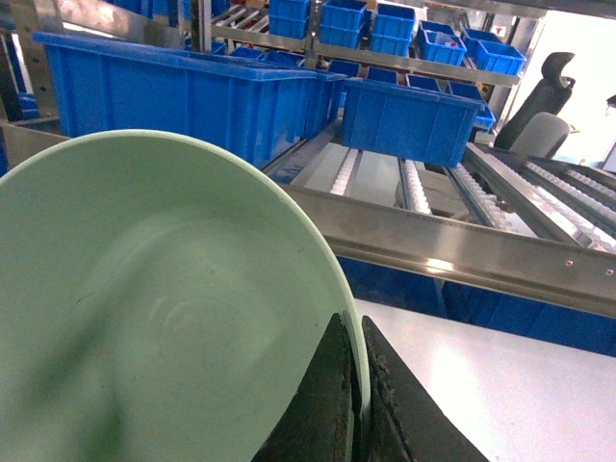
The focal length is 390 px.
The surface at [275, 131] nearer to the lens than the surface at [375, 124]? Yep
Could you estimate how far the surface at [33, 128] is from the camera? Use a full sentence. The surface at [33, 128] sits 656 millimetres from the camera.
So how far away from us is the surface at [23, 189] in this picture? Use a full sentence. The scene depth at the surface at [23, 189] is 91 millimetres.
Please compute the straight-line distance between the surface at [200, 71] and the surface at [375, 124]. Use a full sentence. distance from the surface at [200, 71] to the surface at [375, 124] is roughly 544 millimetres
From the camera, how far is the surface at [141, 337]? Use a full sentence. The surface at [141, 337] sits 134 millimetres from the camera.
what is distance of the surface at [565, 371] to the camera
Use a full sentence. The surface at [565, 371] is at a depth of 603 millimetres.
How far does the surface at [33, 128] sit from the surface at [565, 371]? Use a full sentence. Measured point to point, the surface at [565, 371] and the surface at [33, 128] are 954 millimetres apart.
